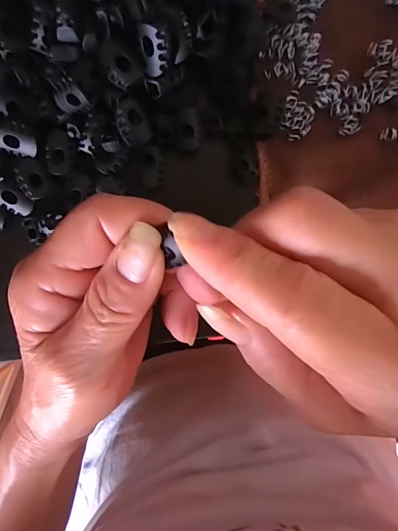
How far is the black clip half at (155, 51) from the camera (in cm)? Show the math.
Edges: (146, 23), (156, 79)
Real size ≈ 2.5 cm
Size in pixels = sqrt((156 - 146)^2 + (79 - 23)^2) = 57 px
Focal length ≈ 360 px
Distance = focal length * real size / size in pixels = 360 * 2.5 / 57 = 15.8 cm
